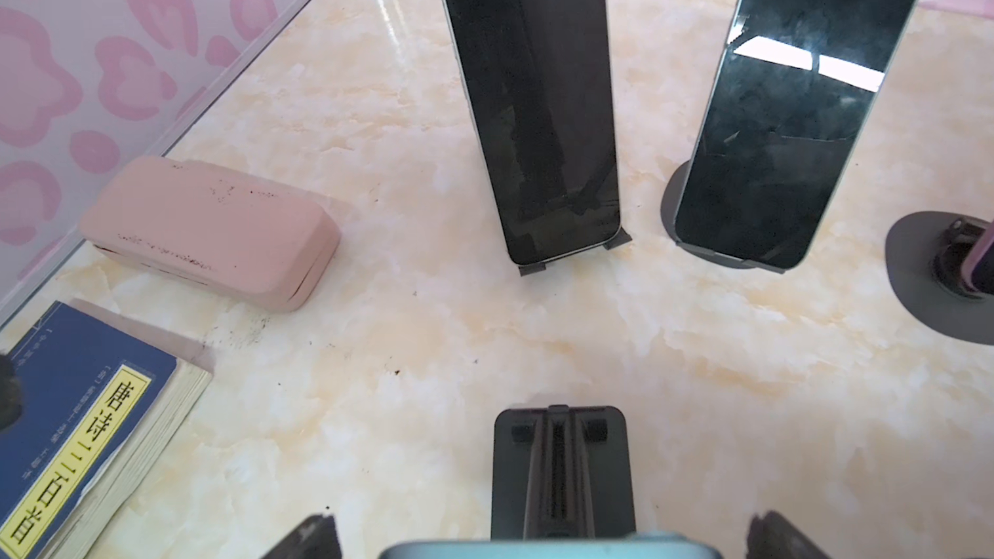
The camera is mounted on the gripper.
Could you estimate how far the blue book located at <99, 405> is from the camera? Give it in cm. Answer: 24.6cm
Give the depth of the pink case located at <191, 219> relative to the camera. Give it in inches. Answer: 11.1in
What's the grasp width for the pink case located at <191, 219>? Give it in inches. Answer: 3.0in
